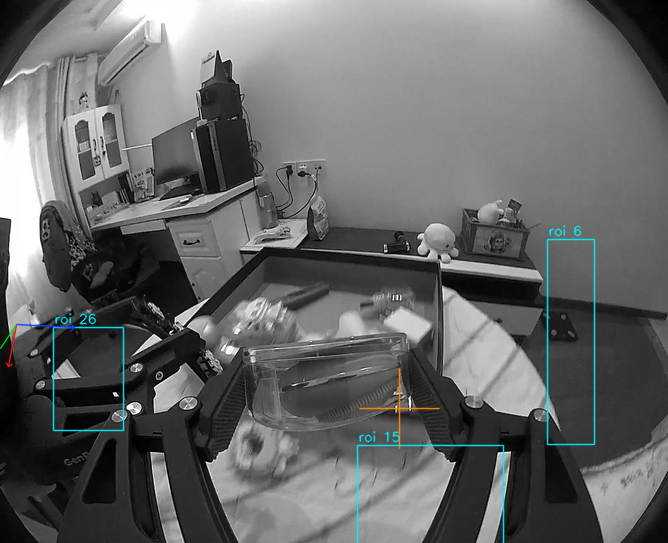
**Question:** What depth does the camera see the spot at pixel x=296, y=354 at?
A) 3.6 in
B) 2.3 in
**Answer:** A) 3.6 in

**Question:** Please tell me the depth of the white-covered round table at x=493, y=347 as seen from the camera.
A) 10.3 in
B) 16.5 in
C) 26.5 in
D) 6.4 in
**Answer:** A) 10.3 in

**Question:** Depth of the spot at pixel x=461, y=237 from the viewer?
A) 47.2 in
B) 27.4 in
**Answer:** A) 47.2 in

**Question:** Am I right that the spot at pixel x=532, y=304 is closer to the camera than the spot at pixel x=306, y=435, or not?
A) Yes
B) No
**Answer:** B) No

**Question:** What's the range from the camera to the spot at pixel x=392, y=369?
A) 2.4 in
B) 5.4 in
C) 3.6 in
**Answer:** C) 3.6 in

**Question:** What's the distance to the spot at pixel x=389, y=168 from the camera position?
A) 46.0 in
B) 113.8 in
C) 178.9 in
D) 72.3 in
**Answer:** A) 46.0 in

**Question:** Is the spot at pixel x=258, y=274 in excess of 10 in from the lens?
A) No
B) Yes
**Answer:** B) Yes

